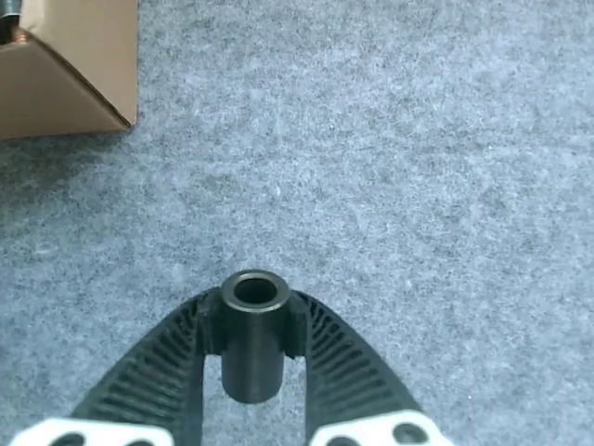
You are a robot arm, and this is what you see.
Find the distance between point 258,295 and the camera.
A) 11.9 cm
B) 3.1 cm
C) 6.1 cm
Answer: A
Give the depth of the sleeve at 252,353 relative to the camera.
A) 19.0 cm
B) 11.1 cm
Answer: B
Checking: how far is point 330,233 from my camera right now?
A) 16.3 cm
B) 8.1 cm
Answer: A
